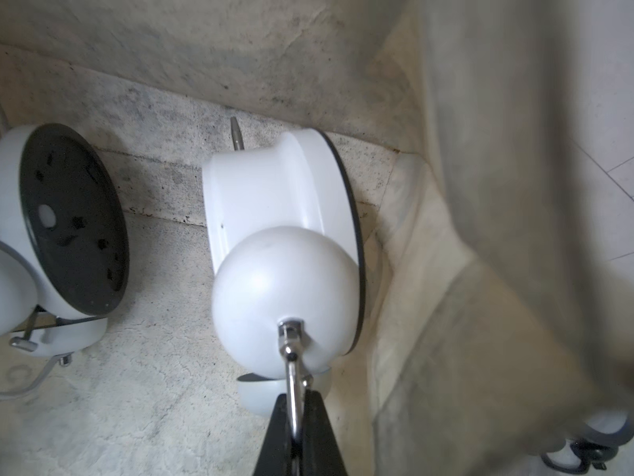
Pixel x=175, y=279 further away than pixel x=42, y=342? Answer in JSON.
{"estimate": true}

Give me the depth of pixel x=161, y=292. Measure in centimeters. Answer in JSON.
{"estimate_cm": 22.3}

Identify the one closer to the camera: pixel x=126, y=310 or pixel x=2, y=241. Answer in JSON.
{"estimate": "pixel x=2, y=241"}

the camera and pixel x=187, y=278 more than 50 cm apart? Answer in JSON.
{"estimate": false}

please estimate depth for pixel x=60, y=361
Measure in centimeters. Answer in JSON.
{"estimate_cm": 18.5}

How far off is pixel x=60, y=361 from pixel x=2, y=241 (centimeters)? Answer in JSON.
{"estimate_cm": 11.2}

